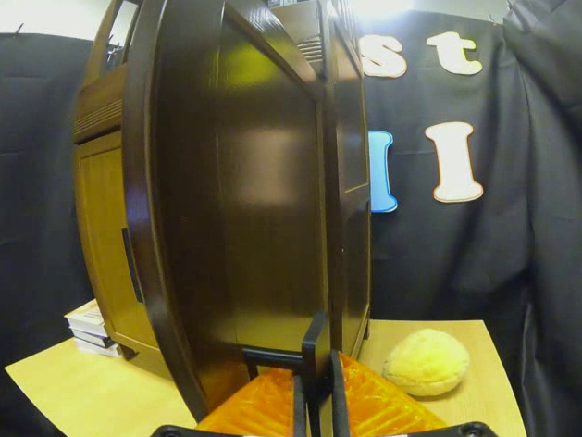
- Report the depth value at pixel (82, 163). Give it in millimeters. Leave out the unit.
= 495
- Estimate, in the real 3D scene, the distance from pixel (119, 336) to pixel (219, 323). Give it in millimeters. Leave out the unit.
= 654
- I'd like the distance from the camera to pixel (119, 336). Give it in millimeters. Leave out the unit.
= 571
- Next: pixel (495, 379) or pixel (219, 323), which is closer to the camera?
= pixel (219, 323)
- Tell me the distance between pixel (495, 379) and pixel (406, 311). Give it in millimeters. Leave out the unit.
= 545
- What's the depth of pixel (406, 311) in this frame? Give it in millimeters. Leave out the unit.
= 980
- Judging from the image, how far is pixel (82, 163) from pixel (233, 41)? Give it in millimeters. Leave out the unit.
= 556
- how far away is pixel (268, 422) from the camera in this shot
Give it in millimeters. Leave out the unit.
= 77
